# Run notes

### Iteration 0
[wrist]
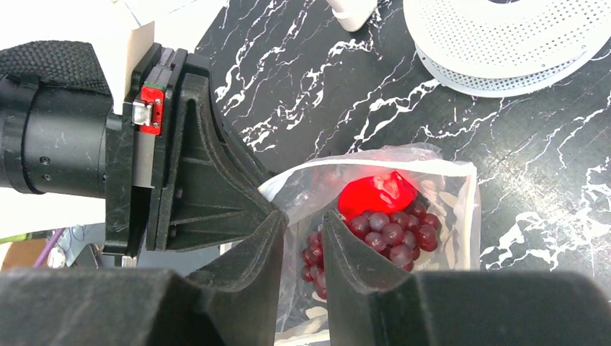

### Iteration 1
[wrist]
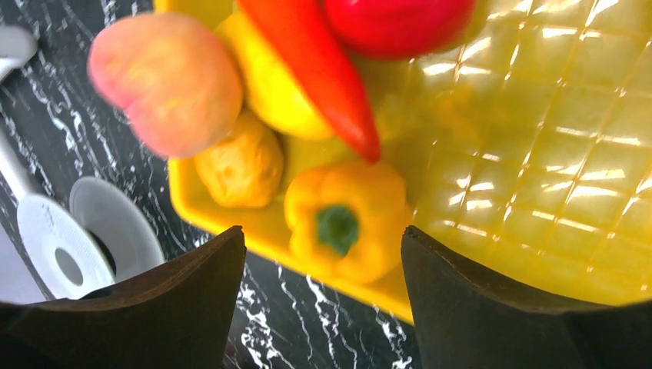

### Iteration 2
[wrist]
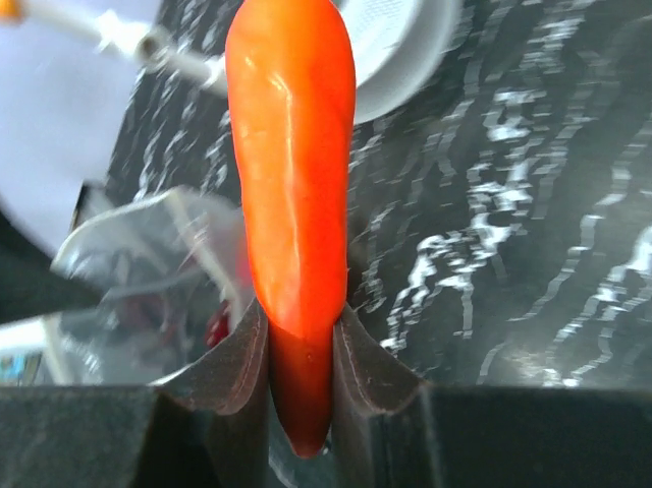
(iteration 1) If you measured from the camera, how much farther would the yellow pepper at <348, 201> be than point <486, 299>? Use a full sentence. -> The camera's distance to the yellow pepper at <348, 201> is greater than its distance to point <486, 299> by 0.106 meters.
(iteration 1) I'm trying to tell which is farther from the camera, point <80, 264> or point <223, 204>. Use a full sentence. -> Out of point <80, 264> and point <223, 204>, the one further from the camera is point <80, 264>.
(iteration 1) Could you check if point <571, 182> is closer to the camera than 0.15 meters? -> nope
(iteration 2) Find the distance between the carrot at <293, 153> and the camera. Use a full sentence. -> The estimated depth of the carrot at <293, 153> from the camera is 0.107 meters.
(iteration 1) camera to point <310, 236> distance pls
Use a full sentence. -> The depth of point <310, 236> is 0.193 meters.
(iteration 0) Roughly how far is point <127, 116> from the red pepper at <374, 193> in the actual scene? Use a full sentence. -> Taking depth into account, point <127, 116> and the red pepper at <374, 193> are 0.269 meters apart.
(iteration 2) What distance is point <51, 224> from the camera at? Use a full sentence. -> Point <51, 224> lies at roughly 0.766 meters from the camera.
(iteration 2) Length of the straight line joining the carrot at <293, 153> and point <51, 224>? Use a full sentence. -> The direct distance between the carrot at <293, 153> and point <51, 224> works out to 0.817 meters.
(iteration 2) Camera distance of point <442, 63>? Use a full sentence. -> Along the camera's viewing axis, point <442, 63> is 0.395 meters out.
